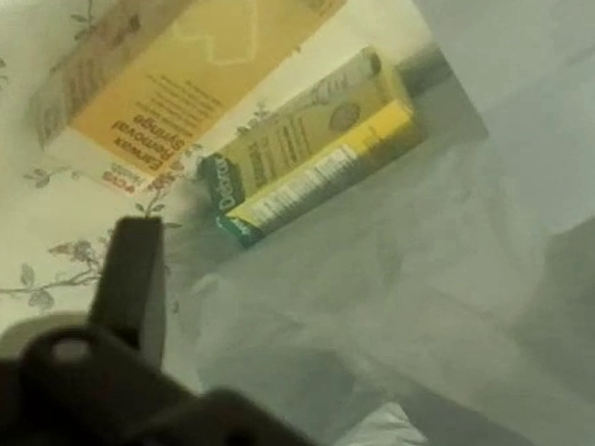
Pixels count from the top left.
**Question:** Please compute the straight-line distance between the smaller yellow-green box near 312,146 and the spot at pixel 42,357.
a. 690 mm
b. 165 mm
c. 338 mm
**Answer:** c. 338 mm

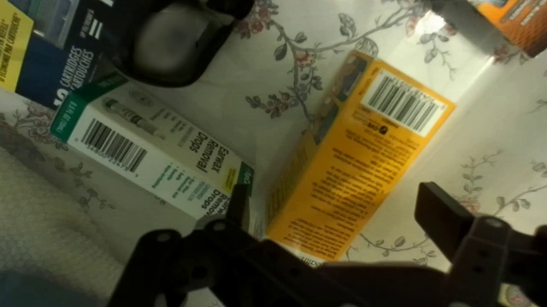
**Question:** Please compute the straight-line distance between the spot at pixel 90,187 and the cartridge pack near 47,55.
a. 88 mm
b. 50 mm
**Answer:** a. 88 mm

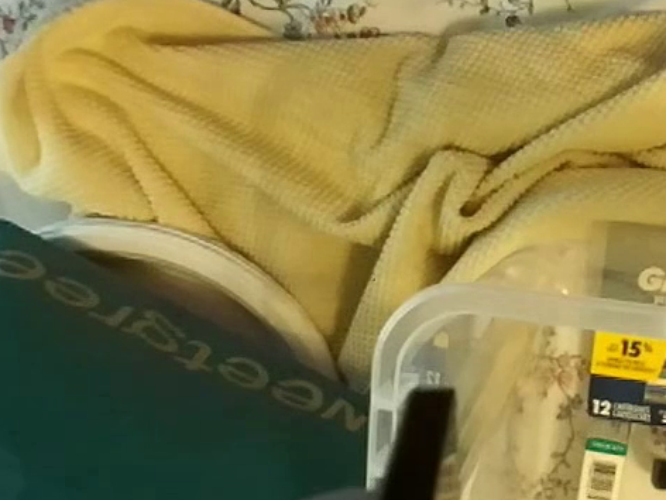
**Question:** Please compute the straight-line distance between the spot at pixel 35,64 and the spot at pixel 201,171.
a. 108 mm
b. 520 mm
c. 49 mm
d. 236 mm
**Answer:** a. 108 mm

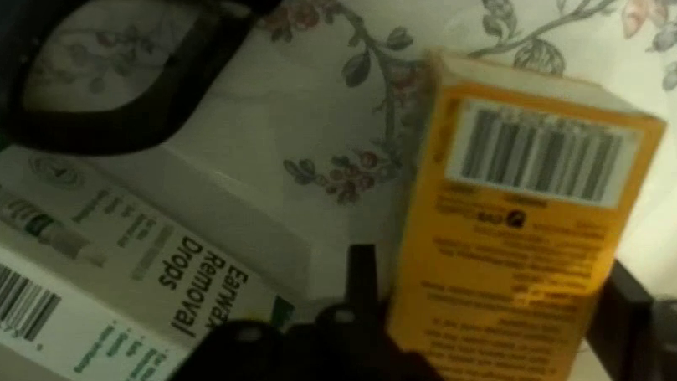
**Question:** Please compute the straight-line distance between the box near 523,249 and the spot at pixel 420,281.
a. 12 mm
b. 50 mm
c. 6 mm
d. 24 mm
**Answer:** d. 24 mm

